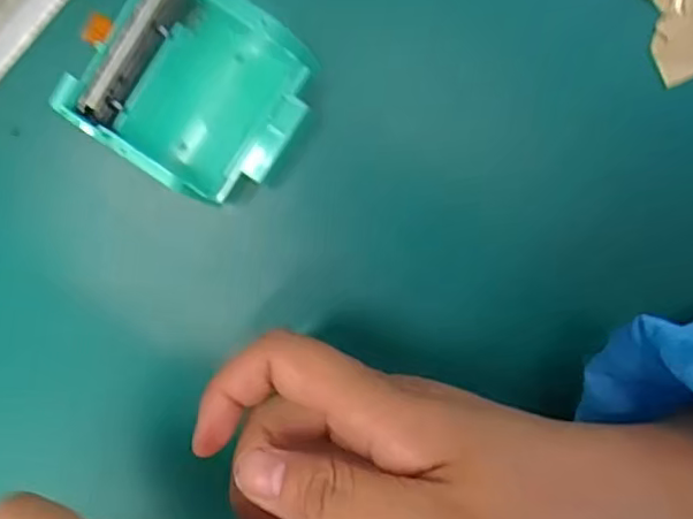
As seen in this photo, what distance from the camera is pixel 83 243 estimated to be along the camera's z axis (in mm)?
336

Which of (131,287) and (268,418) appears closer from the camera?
(268,418)

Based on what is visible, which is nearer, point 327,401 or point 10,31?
point 327,401

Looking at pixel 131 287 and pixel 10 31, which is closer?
pixel 10 31

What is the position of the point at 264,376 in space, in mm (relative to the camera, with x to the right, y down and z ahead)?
(-27, 38, 221)

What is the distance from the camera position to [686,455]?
0.674 feet

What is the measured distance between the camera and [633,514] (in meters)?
0.199

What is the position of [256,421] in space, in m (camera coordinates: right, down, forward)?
(-0.032, 0.057, 0.239)

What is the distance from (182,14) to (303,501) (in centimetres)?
18.1

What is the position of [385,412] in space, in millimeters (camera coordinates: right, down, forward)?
(11, 45, 203)

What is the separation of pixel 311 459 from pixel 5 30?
220 millimetres

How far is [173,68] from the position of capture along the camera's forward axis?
0.875ft

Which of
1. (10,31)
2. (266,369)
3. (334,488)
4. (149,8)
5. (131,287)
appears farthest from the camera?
(131,287)

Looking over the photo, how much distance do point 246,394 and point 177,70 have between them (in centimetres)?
13.2

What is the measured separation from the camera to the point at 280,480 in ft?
0.658

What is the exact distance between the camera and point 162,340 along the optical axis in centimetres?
36.4

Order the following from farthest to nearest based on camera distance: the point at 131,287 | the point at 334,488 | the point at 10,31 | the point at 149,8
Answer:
the point at 131,287 → the point at 10,31 → the point at 149,8 → the point at 334,488

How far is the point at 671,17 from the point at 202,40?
18.5cm

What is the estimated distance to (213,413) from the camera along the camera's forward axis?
0.727 ft

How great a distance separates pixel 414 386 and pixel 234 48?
0.155 metres

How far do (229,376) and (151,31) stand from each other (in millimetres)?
133

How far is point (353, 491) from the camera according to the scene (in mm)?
194

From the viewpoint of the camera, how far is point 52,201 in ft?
1.056
